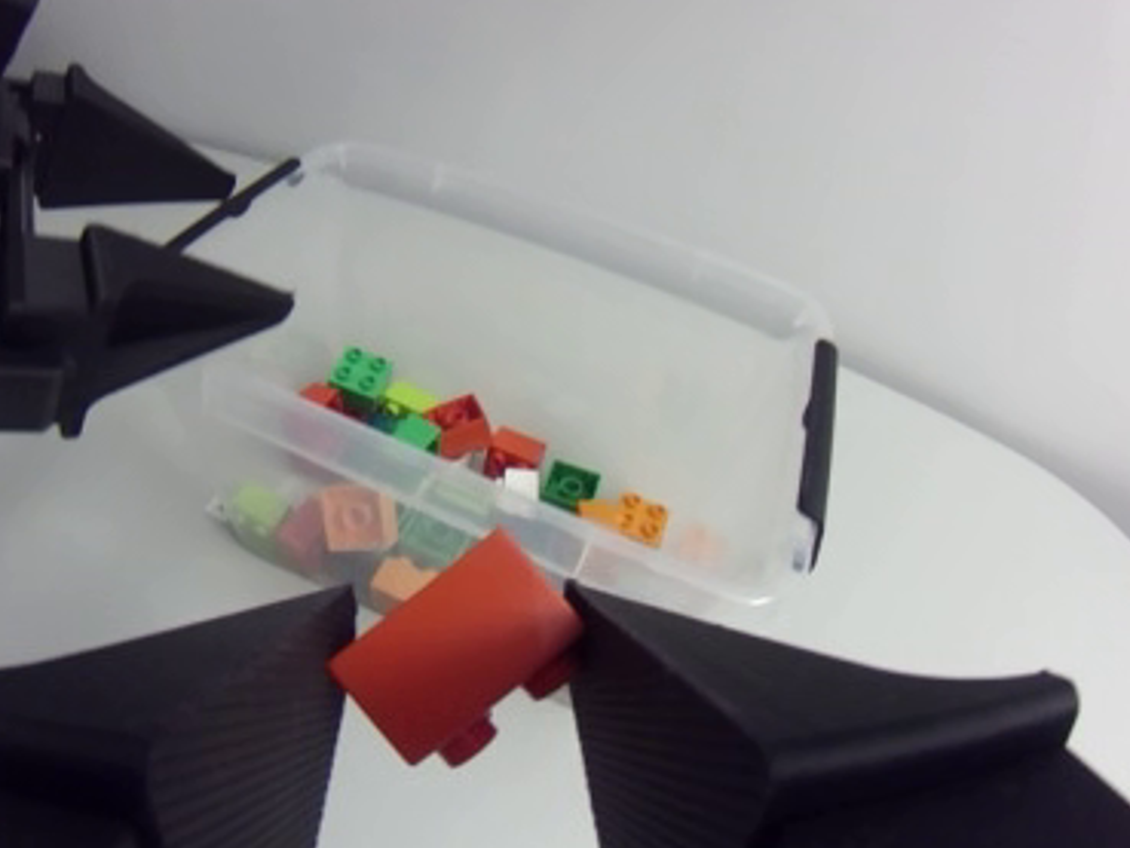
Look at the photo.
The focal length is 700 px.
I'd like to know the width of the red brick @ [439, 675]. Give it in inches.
0.8 in
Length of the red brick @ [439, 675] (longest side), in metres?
0.033 m
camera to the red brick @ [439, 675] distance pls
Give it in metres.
0.094 m
